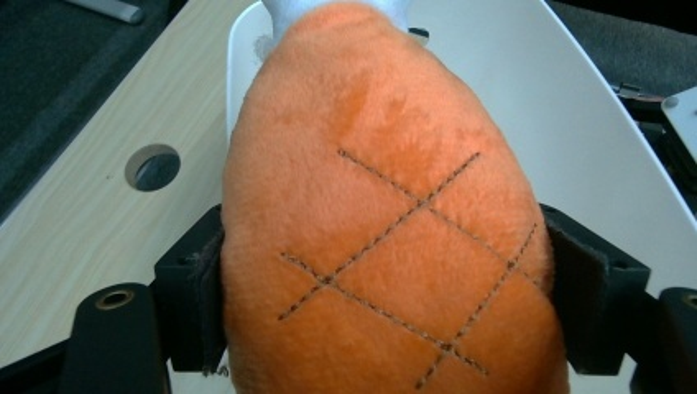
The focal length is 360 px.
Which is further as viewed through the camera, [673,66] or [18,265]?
[673,66]

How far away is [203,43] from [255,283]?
383mm

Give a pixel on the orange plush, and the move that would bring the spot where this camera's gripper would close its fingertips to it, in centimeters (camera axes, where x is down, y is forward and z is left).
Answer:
[387,222], offset (-0.3, -4.9, 0.3)

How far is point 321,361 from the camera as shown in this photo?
0.061 meters

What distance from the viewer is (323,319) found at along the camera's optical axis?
6.2cm

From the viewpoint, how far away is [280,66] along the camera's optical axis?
77 mm

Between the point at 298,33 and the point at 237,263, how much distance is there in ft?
0.167

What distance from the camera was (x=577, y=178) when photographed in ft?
0.708

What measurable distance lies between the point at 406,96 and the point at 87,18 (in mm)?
1620

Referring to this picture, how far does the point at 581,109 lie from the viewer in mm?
208

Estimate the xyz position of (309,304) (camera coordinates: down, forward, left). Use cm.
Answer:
(1.9, 6.3, 0.7)

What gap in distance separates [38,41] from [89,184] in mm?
1317

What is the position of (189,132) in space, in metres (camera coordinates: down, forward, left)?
(-0.062, 0.335, 0.150)

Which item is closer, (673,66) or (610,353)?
(610,353)

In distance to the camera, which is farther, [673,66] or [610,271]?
[673,66]

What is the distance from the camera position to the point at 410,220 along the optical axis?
0.065 meters

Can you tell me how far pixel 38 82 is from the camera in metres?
1.140

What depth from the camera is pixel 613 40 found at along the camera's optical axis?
108.1 centimetres
